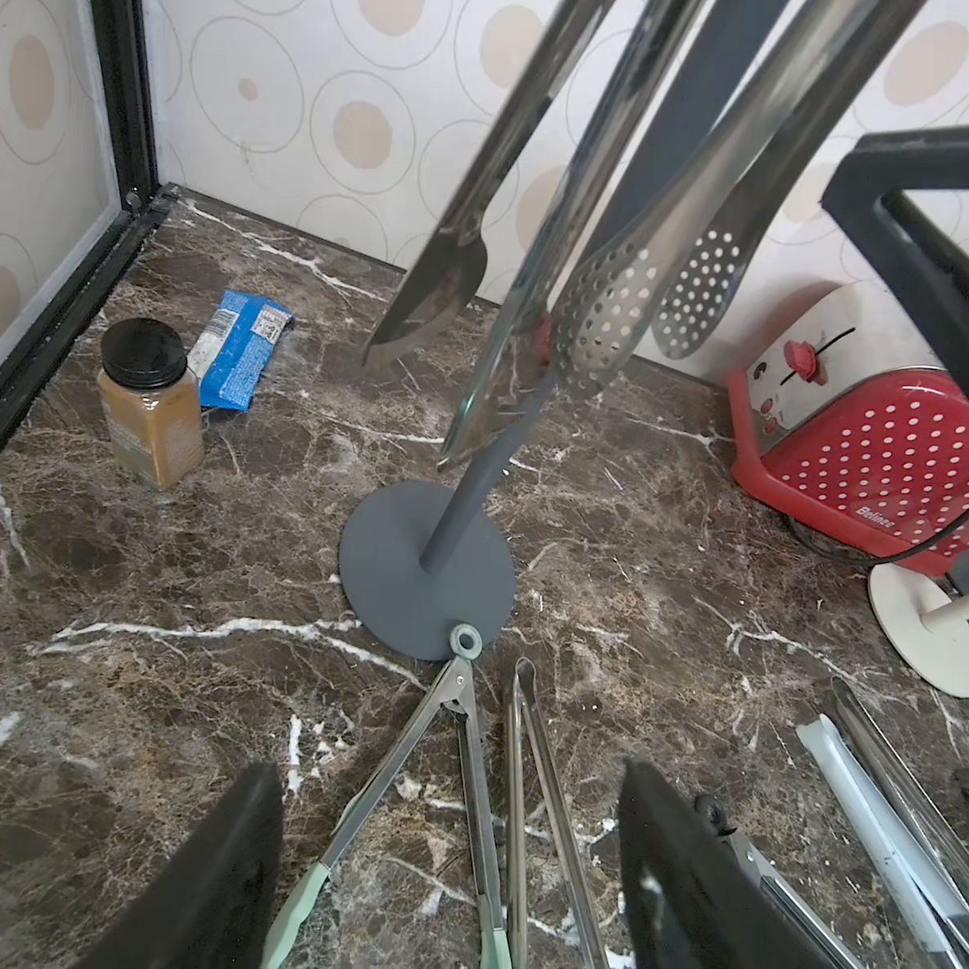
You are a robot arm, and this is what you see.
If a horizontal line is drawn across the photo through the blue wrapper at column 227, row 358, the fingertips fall below it.
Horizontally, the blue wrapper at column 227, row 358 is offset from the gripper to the left.
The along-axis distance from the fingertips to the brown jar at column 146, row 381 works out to 23 centimetres.
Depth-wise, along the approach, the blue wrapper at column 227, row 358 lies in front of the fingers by 37 centimetres.
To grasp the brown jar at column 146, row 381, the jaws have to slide left.
